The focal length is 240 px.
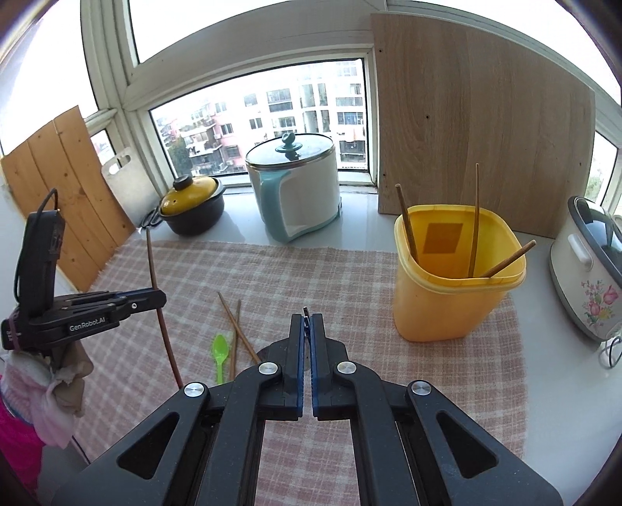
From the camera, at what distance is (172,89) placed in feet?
1.399

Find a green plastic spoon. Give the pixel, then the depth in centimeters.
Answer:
[220, 352], 29.9 centimeters

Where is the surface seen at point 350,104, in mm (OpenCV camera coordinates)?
(100, -348, 454)

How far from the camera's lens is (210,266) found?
1.412 feet

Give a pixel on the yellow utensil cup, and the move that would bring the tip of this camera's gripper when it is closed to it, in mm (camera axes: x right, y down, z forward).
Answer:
[451, 288], offset (119, -12, 43)

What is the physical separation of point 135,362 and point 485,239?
0.551 metres

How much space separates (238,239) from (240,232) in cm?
2.0

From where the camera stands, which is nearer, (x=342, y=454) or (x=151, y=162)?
(x=342, y=454)

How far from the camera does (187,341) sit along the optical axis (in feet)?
1.054

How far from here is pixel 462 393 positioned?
21.3 centimetres

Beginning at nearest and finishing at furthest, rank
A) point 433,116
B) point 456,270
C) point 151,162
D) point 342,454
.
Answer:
1. point 342,454
2. point 456,270
3. point 433,116
4. point 151,162

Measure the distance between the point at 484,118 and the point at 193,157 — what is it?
77.2 cm

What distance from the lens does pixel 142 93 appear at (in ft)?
1.391

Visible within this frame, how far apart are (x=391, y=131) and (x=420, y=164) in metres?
0.082

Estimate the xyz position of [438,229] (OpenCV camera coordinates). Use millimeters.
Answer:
(162, -36, 262)

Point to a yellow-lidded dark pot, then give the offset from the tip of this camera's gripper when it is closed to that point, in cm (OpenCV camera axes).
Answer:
[193,204], offset (-24.4, -15.2, 33.2)

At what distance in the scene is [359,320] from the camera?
0.315 metres

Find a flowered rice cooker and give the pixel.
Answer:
(591, 273)

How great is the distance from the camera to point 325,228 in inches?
18.30

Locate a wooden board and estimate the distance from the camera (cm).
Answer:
(478, 144), 32.0 cm

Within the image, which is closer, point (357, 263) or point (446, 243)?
point (446, 243)

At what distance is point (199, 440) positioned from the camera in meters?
0.050
